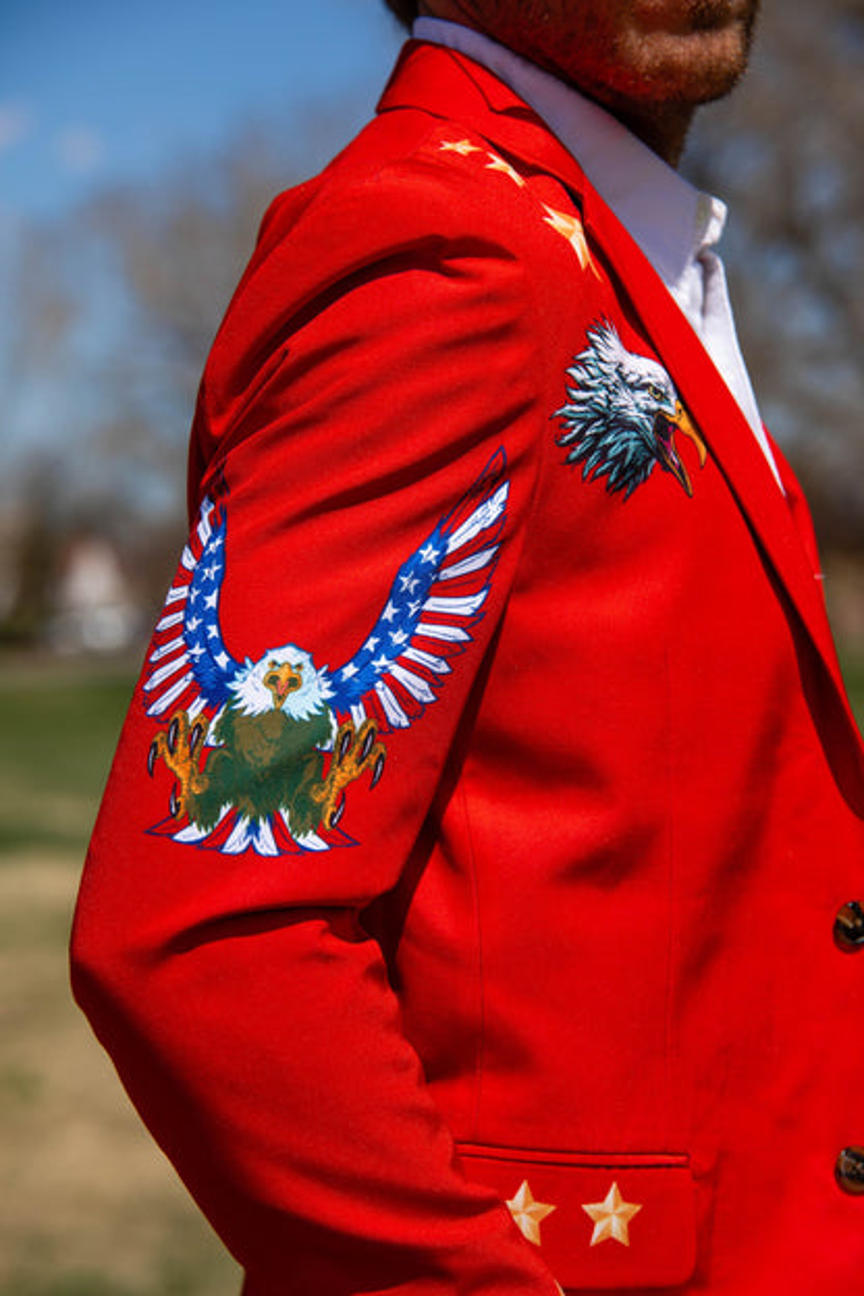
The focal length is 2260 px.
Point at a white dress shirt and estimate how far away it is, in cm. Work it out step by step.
Position in the image: (630, 198)
Edges: (443, 19), (775, 476)
Apparent size = sqrt((775 - 443)^2 + (476 - 19)^2) = 565 px
Actual size ≈ 29.3 cm
Distance = focal length * actual size / apparent size = 2260 * 29.3 / 565 = 117.2 cm
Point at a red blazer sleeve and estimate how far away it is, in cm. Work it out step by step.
Position in the image: (231, 788)
Edges: (264, 1294), (381, 173)
Apparent size = sqrt((381 - 264)^2 + (1294 - 173)^2) = 1127 px
Actual size ≈ 47.8 cm
Distance = focal length * actual size / apparent size = 2260 * 47.8 / 1127 = 95.9 cm
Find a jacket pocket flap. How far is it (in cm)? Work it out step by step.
Position in the image: (599, 1213)
Edges: (460, 1155), (694, 1247)
Apparent size = sqrt((694 - 460)^2 + (1247 - 1155)^2) = 251 px
Actual size ≈ 11.2 cm
Distance = focal length * actual size / apparent size = 2260 * 11.2 / 251 = 100.8 cm
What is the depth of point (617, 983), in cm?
101.4
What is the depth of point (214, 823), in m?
0.951
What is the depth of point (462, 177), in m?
1.012
